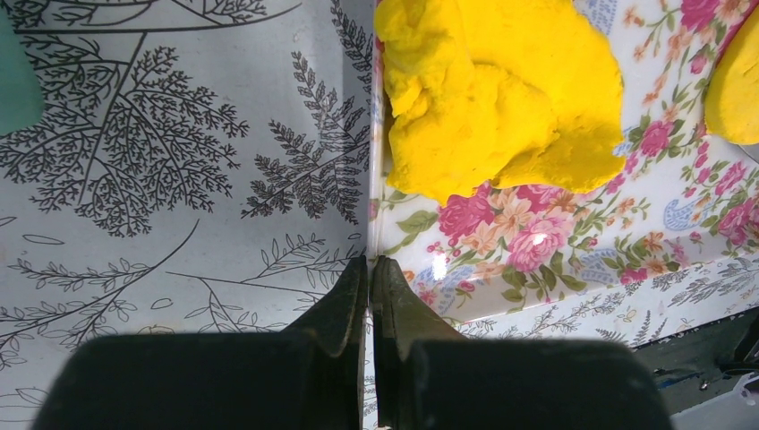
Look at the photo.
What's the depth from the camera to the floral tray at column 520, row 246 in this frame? 17.8cm.
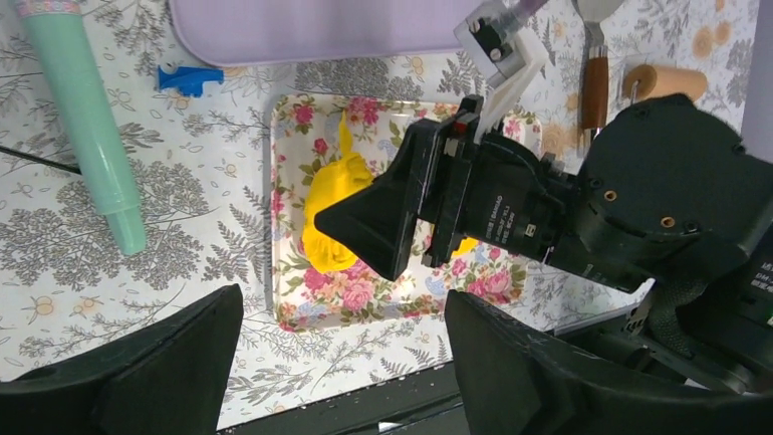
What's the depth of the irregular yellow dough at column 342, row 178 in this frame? 36.8cm.
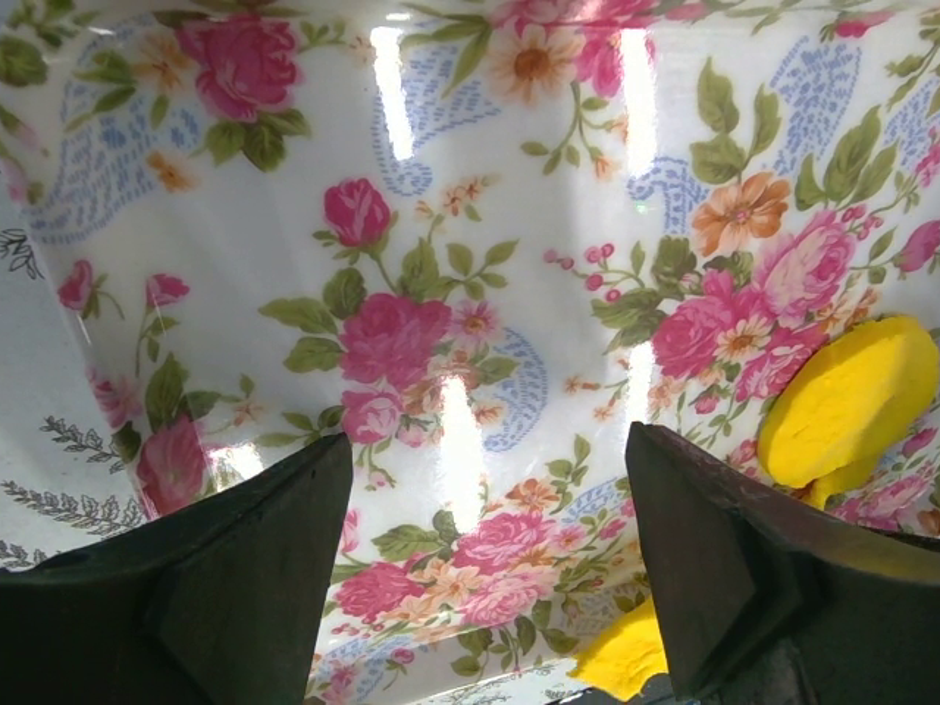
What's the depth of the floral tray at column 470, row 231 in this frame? 12.9cm.
